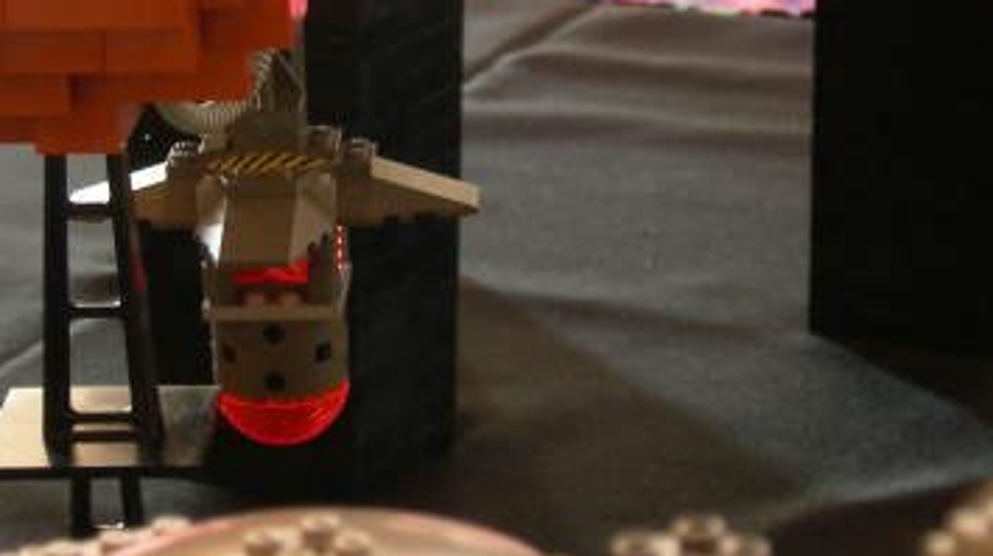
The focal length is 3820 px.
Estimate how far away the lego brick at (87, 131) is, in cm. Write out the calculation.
Edges: (34, 129), (135, 127)
True span ≈ 1.9 cm
Span in pixels = √((135 − 34)² + (129 − 127)²) = 101 px
Distance from the camera = focal length × true span ÷ span in pixels = 3820 × 1.9 ÷ 101 = 71.9 cm
